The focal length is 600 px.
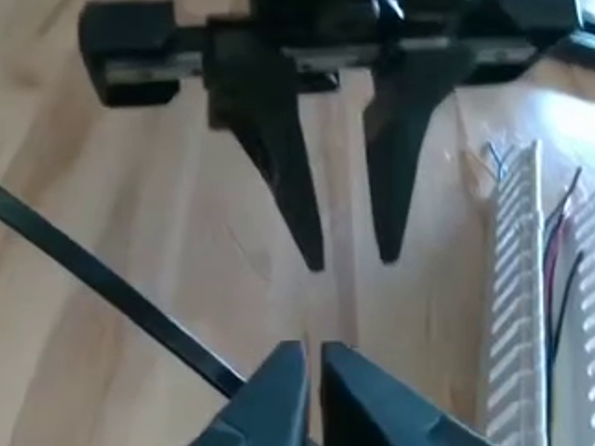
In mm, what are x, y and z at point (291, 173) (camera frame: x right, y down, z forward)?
(-2, -18, 219)

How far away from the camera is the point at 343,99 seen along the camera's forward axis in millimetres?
410

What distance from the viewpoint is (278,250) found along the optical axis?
0.984ft

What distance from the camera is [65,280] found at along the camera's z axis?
251 millimetres

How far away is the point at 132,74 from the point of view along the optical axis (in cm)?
22.2

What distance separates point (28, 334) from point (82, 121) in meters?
0.135

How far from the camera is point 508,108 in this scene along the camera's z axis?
0.469m

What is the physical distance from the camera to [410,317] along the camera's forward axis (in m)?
0.296

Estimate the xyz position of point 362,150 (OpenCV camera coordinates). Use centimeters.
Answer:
(3.9, -4.4, 37.7)

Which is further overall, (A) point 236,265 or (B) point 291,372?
(A) point 236,265

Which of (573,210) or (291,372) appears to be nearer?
(291,372)

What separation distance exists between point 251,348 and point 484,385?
0.112 meters

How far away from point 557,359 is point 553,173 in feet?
0.536

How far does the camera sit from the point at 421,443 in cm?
6.6

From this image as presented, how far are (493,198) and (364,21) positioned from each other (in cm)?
20.0

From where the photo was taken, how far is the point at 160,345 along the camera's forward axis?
0.243 metres

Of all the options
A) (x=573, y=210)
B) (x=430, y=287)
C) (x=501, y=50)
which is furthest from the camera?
(x=573, y=210)

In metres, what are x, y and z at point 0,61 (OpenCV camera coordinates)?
(-0.168, -0.091, 0.335)

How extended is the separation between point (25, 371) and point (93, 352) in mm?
26

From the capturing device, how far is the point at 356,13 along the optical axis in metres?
0.220

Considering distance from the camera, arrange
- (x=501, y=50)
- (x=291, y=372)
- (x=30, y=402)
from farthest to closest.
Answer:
(x=501, y=50)
(x=30, y=402)
(x=291, y=372)

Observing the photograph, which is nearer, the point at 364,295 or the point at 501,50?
the point at 501,50

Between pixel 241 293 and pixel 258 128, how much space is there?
8.9cm
